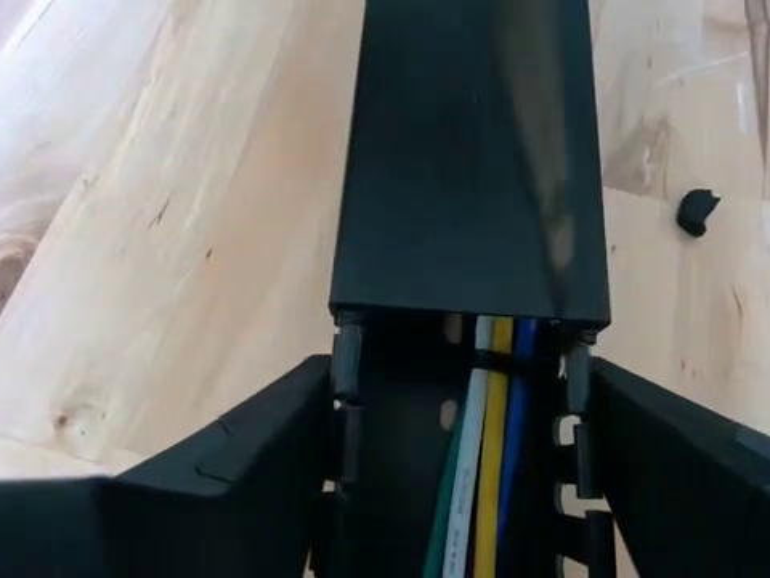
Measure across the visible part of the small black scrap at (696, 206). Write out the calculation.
Real size ≈ 1.4 cm
Endpoints: (686, 232), (704, 189)
Size in pixels = √((704 − 686)² + (232 − 189)²) = 47 px
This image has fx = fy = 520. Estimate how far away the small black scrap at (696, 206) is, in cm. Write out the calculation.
Depth = focal length × real size ÷ size in pixels = 520 × 1.4 ÷ 47 = 15.5 cm
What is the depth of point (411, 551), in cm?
9.2
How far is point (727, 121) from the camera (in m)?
0.167
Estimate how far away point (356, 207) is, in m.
0.092
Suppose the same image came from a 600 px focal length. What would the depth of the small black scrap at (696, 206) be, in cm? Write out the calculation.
Depth = focal length × real size ÷ size in pixels = 600 × 1.4 ÷ 47 = 17.9 cm
